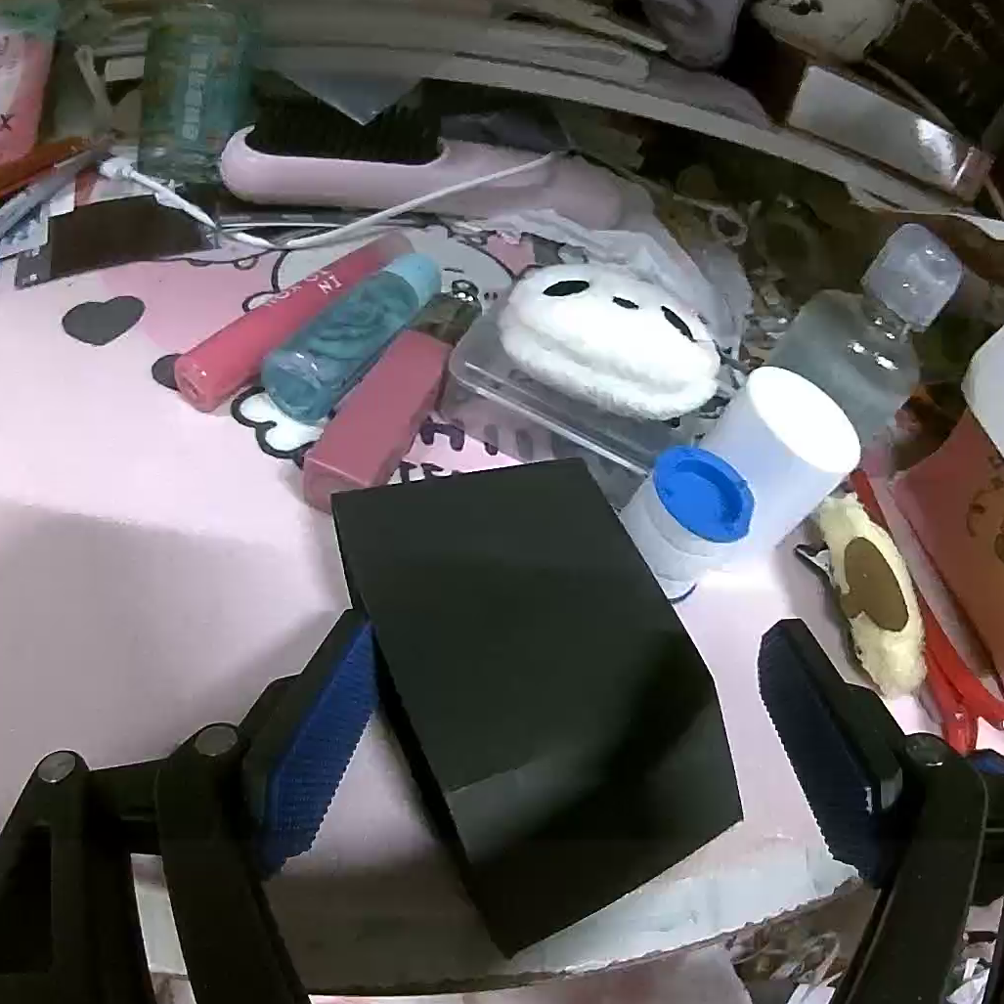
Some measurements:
Prompt: How wide is the blue cap at pixel x=704, y=494, so I know how far to open the claw? Report lengths in centimetres. Format: JSON
Response: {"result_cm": 2.9}

Prompt: Which object, the blue cap at pixel x=704, y=494 or the black box, has more distance to the camera? Format: JSON
Response: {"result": "blue cap"}

